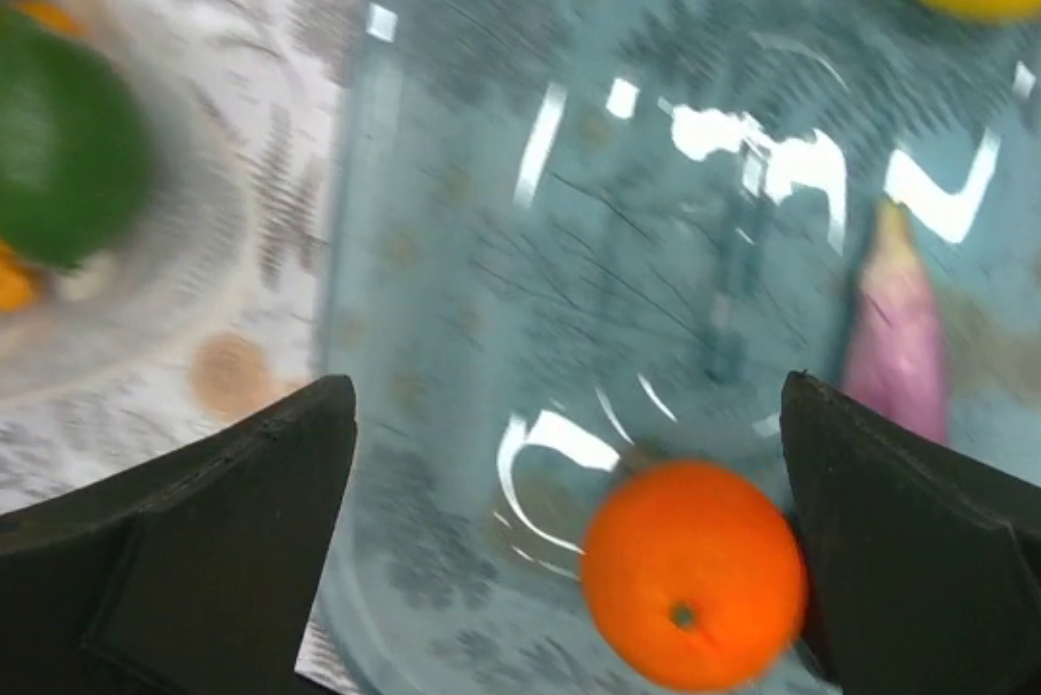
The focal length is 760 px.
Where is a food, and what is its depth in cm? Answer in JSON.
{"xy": [695, 582], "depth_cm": 23.2}
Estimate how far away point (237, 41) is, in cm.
31.8
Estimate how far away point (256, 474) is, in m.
0.102
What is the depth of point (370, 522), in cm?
32.4
